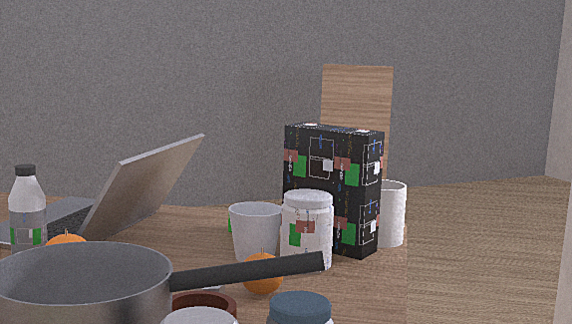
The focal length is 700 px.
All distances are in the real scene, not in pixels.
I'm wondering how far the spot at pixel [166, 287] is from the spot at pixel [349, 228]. 48.5 cm
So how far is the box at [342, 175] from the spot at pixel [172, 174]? 35.3 cm
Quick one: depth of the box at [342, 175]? 115.8 cm
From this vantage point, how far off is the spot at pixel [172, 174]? 132.9 cm
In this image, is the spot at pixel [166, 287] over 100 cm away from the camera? no
